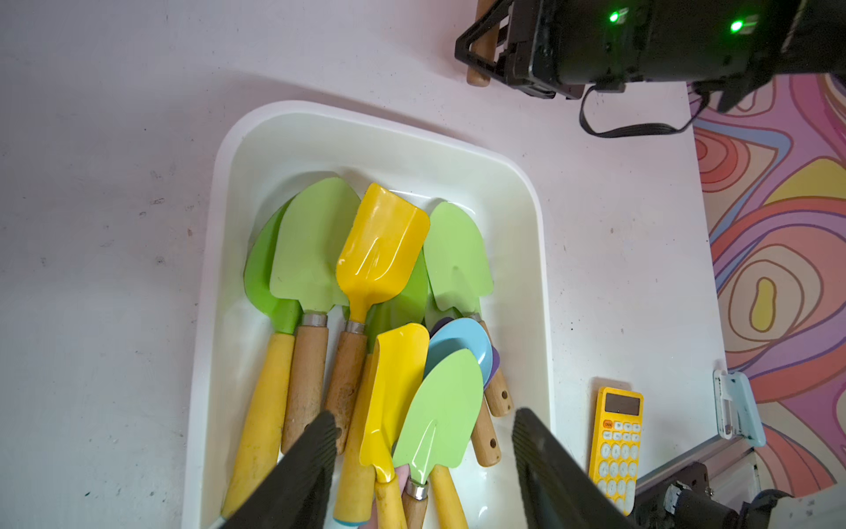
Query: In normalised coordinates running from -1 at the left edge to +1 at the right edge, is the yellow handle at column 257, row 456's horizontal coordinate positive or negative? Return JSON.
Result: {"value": "negative"}
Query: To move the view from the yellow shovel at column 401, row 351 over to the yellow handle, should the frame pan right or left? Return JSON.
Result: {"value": "left"}
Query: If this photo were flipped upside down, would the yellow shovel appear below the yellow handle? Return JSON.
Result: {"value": "yes"}
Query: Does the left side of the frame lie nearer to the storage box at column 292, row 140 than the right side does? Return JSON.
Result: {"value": "yes"}
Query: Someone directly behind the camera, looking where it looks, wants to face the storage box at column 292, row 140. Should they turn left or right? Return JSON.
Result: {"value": "left"}
